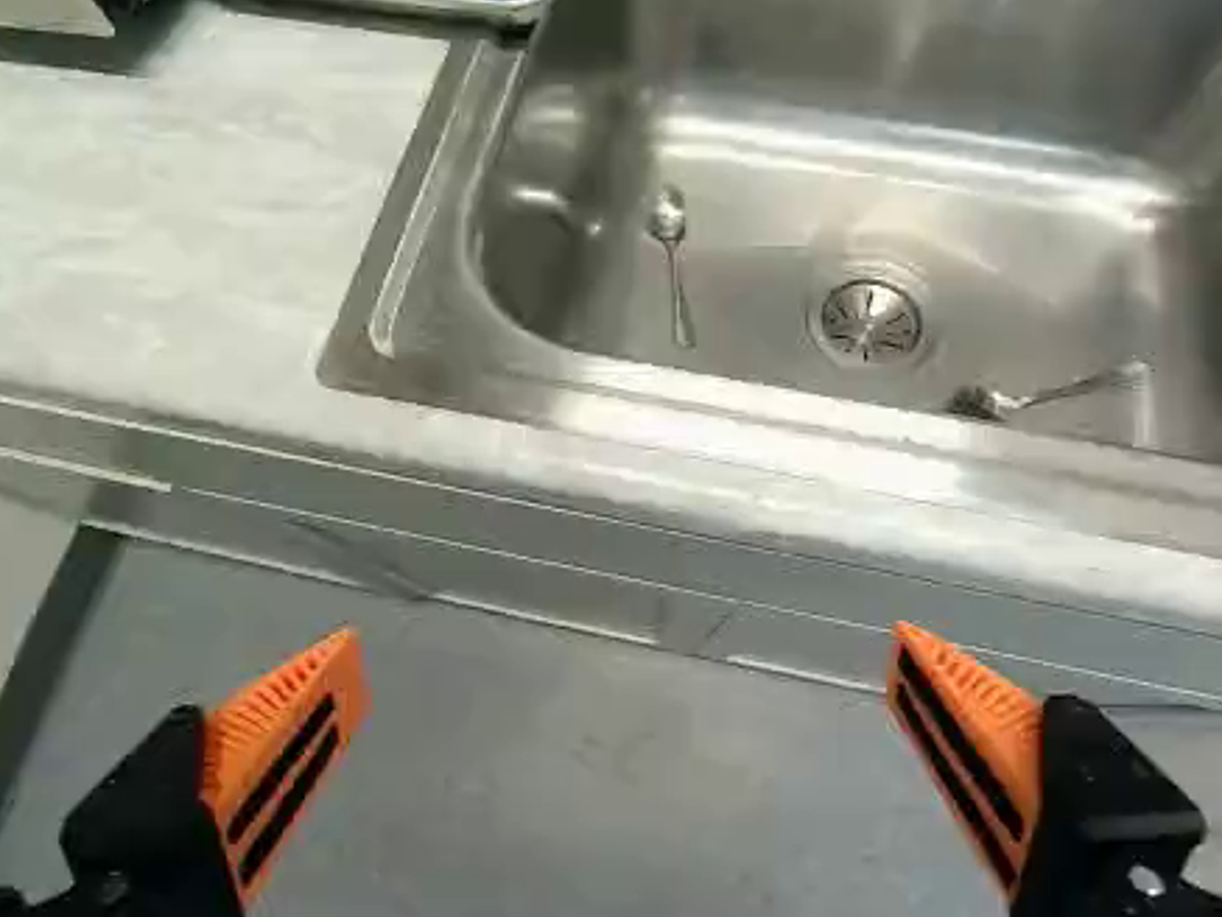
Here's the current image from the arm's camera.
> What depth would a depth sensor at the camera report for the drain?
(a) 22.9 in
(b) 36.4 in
a
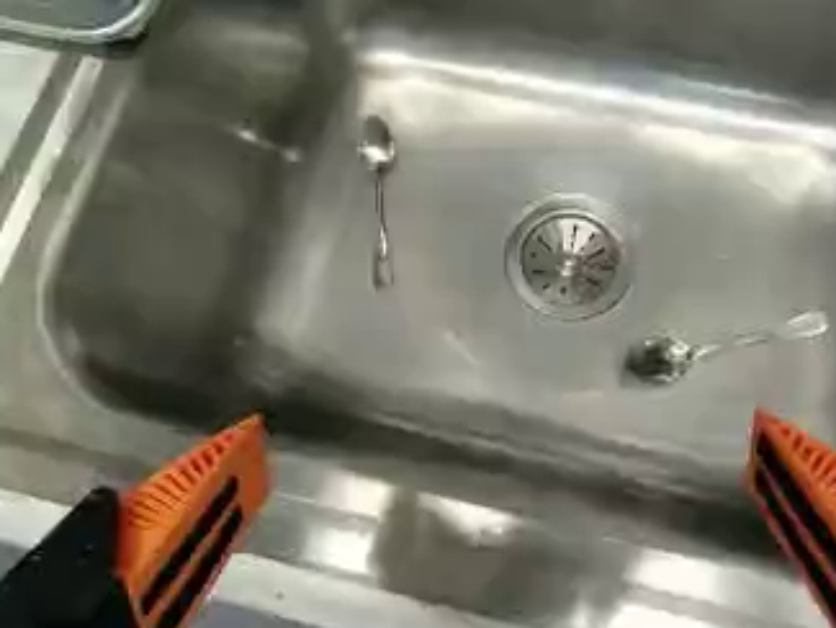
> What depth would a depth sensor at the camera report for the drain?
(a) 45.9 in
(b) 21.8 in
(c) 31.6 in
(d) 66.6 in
b
